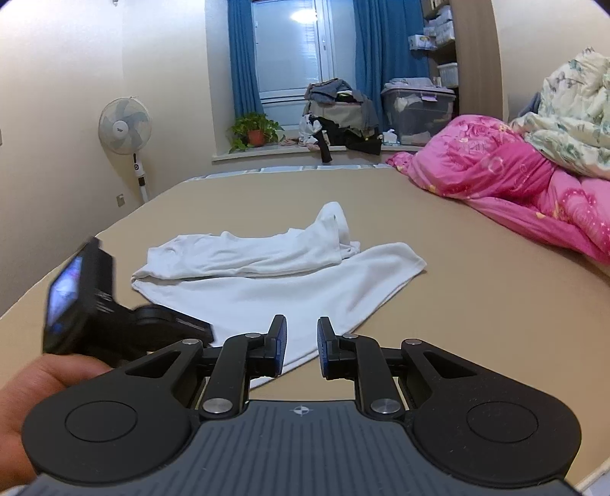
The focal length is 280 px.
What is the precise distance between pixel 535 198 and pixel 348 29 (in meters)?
2.500

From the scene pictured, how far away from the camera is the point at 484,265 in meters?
0.536

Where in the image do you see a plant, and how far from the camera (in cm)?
(257, 132), 225.3 cm

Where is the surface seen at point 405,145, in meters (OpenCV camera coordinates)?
(0.779, -0.816, 1.927)

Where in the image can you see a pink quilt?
(515, 179)

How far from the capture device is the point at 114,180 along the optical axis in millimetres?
1869

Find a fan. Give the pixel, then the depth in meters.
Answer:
(124, 130), 1.618 meters

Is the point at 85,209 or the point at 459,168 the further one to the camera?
the point at 85,209

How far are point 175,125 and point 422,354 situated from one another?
7.778 ft

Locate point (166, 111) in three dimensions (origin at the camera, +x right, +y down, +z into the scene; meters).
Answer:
(-1.075, -1.141, 1.889)

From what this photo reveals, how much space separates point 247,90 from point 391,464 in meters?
2.857

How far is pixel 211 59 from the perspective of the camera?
5.912 feet

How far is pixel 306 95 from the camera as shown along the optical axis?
2156mm

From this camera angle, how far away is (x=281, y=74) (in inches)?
94.05

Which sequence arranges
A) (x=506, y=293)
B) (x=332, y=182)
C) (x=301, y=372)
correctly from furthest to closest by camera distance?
(x=332, y=182)
(x=506, y=293)
(x=301, y=372)

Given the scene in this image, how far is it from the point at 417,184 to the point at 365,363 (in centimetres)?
121.2

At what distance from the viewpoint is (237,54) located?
7.159 feet

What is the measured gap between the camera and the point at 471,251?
59.4 centimetres

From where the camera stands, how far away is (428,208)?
0.864m

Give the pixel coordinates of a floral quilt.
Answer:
(572, 126)

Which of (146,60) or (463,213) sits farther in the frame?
(146,60)
